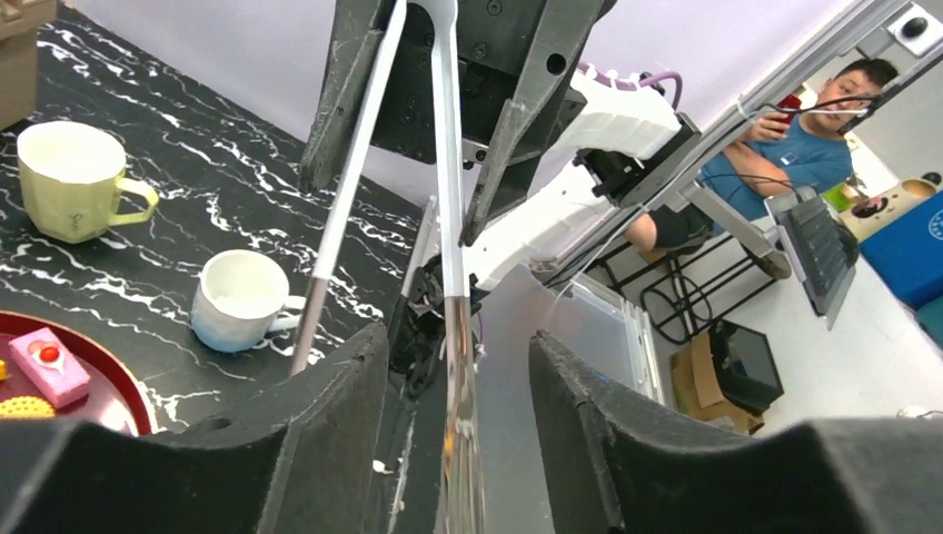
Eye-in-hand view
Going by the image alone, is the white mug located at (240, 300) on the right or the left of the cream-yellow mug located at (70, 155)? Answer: right
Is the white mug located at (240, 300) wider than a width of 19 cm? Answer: no
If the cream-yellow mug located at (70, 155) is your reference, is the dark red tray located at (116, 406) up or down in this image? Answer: down
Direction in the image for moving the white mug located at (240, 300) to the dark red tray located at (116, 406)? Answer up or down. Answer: down
